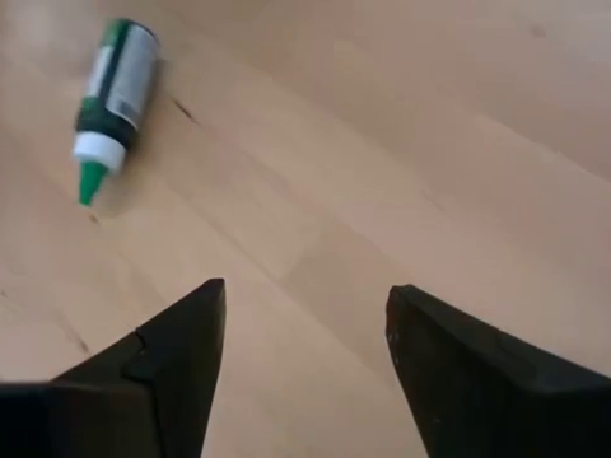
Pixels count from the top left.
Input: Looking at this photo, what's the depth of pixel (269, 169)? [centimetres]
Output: It's 23.7 centimetres away.
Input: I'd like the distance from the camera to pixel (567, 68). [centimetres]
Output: 23.2 centimetres, roughly.
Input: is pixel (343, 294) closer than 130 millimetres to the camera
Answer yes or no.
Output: No.
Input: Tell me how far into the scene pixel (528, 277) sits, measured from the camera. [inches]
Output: I'd say 7.8 inches.
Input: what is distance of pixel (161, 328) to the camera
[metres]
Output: Around 0.073 metres.
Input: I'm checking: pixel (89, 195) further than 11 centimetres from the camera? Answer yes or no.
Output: Yes.
